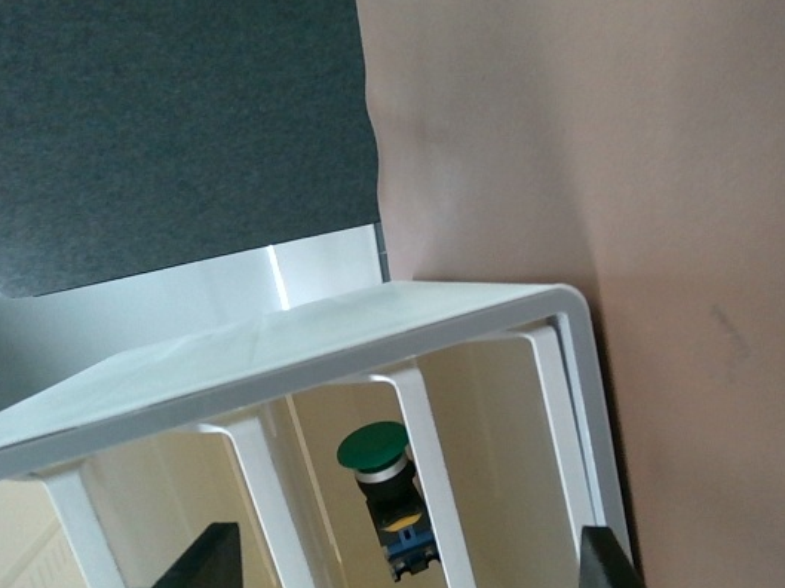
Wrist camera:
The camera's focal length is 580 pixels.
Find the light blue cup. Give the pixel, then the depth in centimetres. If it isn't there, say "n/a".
n/a
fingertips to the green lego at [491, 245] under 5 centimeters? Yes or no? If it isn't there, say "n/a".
n/a
